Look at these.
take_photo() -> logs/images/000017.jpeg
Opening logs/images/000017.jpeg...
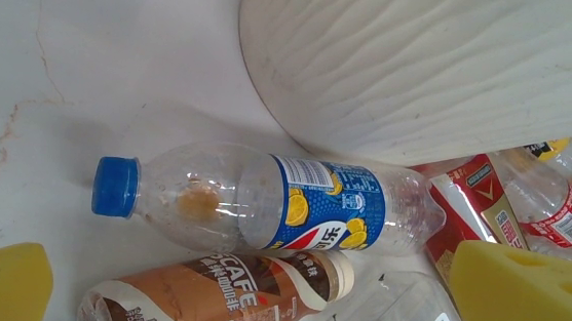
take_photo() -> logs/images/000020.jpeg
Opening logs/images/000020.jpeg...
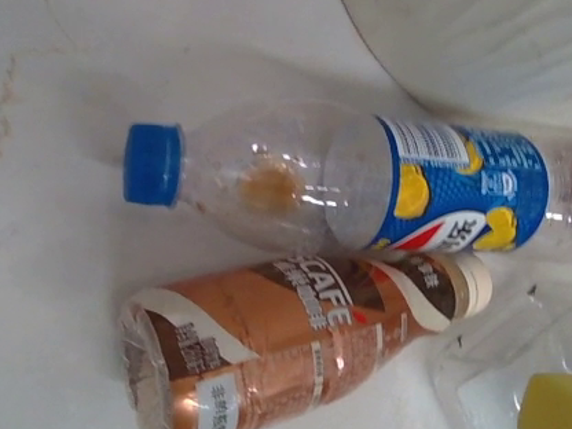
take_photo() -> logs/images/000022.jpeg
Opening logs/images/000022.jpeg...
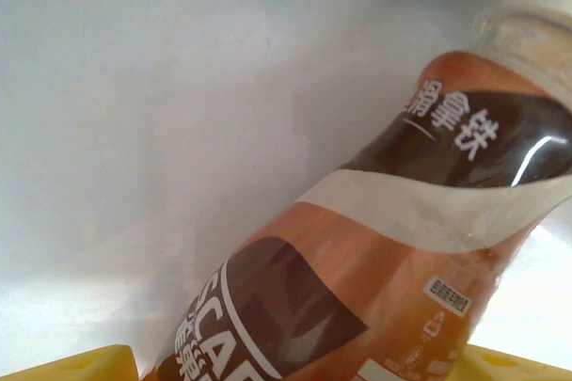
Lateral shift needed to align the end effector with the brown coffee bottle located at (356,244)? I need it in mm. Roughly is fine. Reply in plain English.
12 millimetres to the right, more or less.
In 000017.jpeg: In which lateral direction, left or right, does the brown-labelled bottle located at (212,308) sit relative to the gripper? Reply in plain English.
Left, I think.
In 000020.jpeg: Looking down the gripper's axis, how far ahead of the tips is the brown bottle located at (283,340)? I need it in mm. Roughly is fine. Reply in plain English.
73 millimetres more.
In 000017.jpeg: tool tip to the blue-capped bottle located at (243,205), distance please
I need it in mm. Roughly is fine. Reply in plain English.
Looks like 124 millimetres.
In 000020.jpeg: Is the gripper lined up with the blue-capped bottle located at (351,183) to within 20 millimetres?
No
